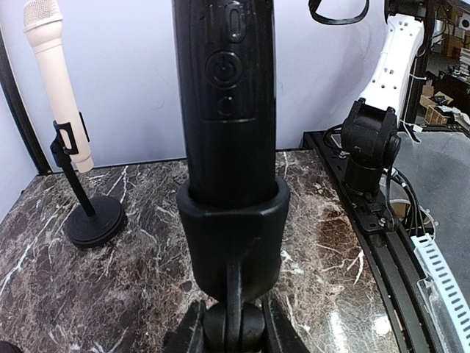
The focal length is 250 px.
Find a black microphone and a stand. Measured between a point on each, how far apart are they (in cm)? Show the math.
Black microphone: at (224, 36), depth ≈ 6.4 cm
Stand: at (95, 222), depth ≈ 36.8 cm
Offset in the image plane ≈ 24.4 cm
Depth offset = 36.8 − 6.4 = 30.4 cm
Distance = √(offset in the image plane² + depth offset²) = √(24.4² + 30.4²) = 39.0 cm
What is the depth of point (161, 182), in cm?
47.0
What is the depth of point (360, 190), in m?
0.37
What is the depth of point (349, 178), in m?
0.38
